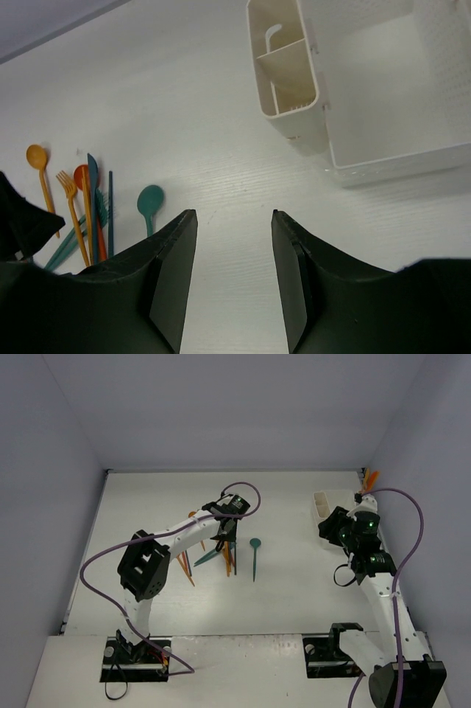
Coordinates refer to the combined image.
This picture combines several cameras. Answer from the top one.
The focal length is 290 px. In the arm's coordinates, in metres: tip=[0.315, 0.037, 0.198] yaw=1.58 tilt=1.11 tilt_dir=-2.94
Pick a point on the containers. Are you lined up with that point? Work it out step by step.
Containers: at (287, 81)
Where the gripper would land if lowered straight down: (298, 229)
Gap right in the image ≈ 0.013 m, after correcting for the viewing angle (in raw pixels, the point is left of the landing spot)
Gap up in the image ≈ 0.131 m
Image right, in the arm's axes = (cos(yaw), sin(yaw)) = (cos(1.58), sin(1.58)) = (-0.009, 1.000)
Image up, in the arm's axes = (-sin(yaw), cos(yaw)) = (-1.000, -0.009)
Move = gap right * image right + gap up * image up = 0.013 * (-0.009, 1.000) + 0.131 * (-1.000, -0.009) = (-0.131, 0.012) m
Target = tip + move = (0.315, 0.037) + (-0.131, 0.012) = (0.184, 0.049) m
Distance to move = sqrt((-0.131)^2 + 0.012^2) = 0.132 m
Lined up (within 0.02 m)? 0.132 >= 0.02, so no
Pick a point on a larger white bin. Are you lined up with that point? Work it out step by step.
Larger white bin: at (382, 96)
Where the gripper would land if lowered straight down: (298, 229)
Gap right in the image ≈ 0.102 m
Gap up in the image ≈ 0.142 m
Image right, in the arm's axes = (cos(yaw), sin(yaw)) = (cos(1.58), sin(1.58)) = (-0.009, 1.000)
Image up, in the arm's axes = (-sin(yaw), cos(yaw)) = (-1.000, -0.009)
Move = gap right * image right + gap up * image up = 0.102 * (-0.009, 1.000) + 0.142 * (-1.000, -0.009) = (-0.143, 0.101) m
Target = tip + move = (0.315, 0.037) + (-0.143, 0.101) = (0.172, 0.138) m
Distance to move = sqrt((-0.143)^2 + 0.101^2) = 0.175 m
Lined up (within 0.02 m)? 0.175 >= 0.02, so no
